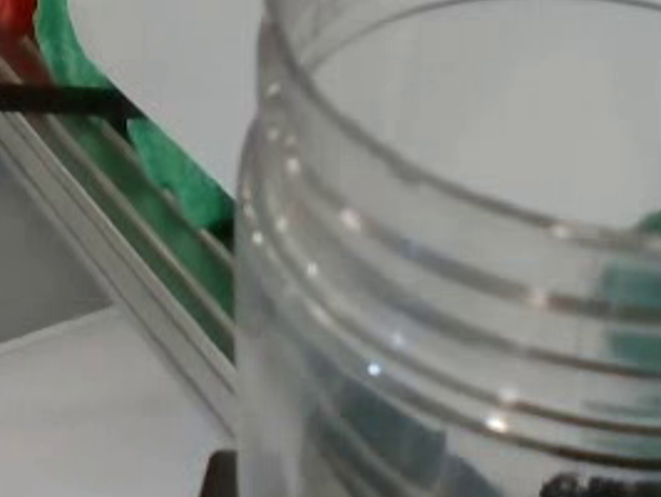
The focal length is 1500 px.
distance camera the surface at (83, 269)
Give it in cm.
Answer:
99.7 centimetres
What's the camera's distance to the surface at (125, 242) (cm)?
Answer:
90.5 centimetres
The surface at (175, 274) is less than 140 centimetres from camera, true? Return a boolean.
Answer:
True
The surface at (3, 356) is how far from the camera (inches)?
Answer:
36.1 inches
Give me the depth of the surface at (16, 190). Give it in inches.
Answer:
42.5 inches
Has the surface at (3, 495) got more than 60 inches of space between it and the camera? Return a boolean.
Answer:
False
